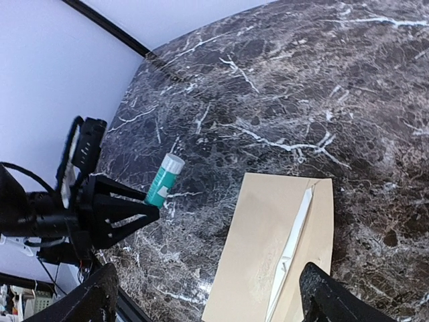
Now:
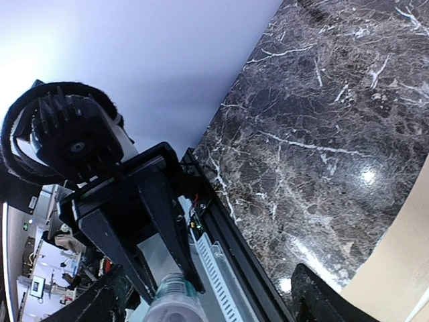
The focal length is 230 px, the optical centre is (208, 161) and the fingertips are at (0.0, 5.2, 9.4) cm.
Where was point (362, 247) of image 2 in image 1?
[208, 269]
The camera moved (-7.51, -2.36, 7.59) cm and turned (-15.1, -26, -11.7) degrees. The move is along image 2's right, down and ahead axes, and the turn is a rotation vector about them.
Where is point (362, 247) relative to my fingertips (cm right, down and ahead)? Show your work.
In image 1: (208, 269)
Lens distortion: too large to triangulate
Depth by eye ≈ 22.7 cm
Right of the camera ≈ 19.0 cm
Down from the camera ≈ 10.6 cm
Offset = (right, down, depth) - fingertips = (19.0, 10.6, 22.7) - (0.0, 5.2, 9.4) = (19.0, 5.4, 13.3) cm
Is that point where the fingertips would close? no
